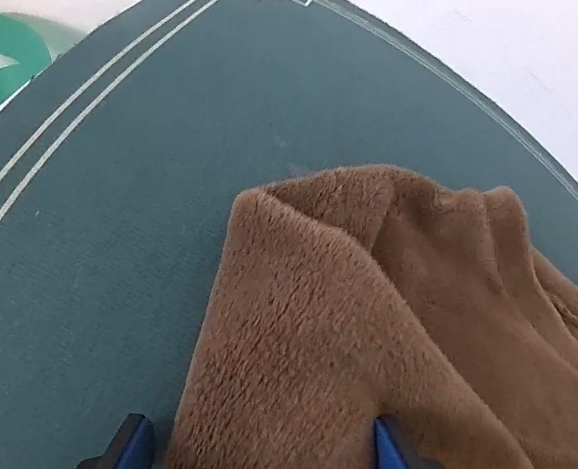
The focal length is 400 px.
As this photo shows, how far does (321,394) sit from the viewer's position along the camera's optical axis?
0.329 feet

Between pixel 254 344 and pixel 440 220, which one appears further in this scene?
pixel 440 220

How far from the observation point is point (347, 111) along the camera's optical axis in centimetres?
22.2

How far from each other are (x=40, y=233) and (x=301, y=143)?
12.1 centimetres

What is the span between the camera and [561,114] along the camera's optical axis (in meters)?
0.41

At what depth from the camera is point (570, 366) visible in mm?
169

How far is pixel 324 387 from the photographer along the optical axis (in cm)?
10.2

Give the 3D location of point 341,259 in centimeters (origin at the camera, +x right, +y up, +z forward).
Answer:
(1.6, -0.7, 12.1)

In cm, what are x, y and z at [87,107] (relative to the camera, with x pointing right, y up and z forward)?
(-8.6, 6.0, 15.5)

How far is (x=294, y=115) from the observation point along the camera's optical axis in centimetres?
20.0

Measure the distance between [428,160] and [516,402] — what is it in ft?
0.47

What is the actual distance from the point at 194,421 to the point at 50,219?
0.286 feet

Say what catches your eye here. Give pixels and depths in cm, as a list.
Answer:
- brown fleece sweater (334, 395): 10.1 cm
- teal desk (40, 265): 11.4 cm

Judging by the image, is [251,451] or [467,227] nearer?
[251,451]

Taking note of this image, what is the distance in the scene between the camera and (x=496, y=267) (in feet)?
0.58

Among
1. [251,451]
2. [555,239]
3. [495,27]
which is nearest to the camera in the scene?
[251,451]

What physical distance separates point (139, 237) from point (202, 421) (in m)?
0.07

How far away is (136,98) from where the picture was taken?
168 mm
